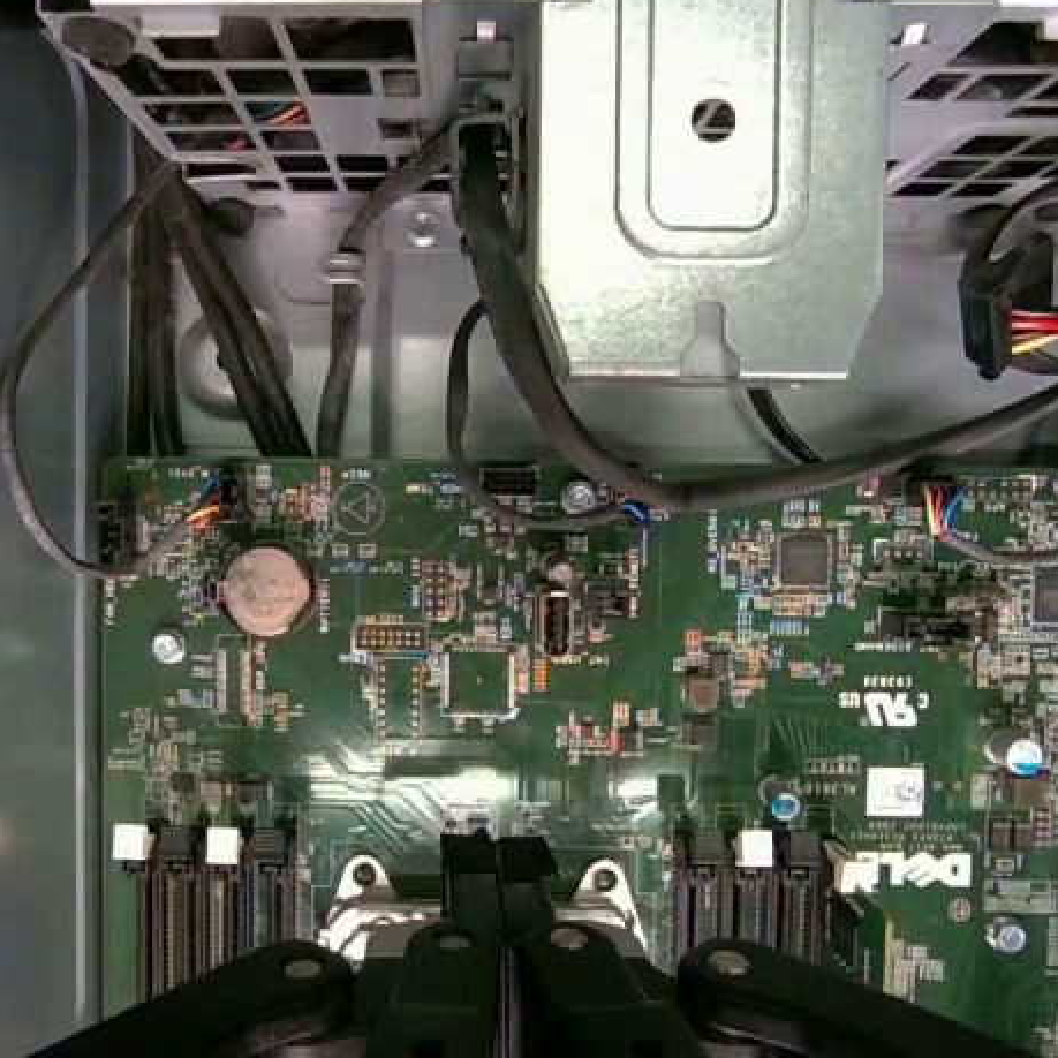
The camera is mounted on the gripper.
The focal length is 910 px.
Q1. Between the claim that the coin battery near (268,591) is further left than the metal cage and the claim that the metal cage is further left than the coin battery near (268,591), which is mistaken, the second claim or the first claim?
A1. the second claim

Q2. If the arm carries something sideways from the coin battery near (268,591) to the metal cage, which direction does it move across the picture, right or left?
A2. right

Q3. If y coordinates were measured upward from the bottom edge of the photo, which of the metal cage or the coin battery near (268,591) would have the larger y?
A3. the metal cage

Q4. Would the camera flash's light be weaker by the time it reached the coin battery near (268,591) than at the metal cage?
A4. yes

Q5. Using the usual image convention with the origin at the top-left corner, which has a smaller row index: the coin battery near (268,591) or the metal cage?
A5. the metal cage

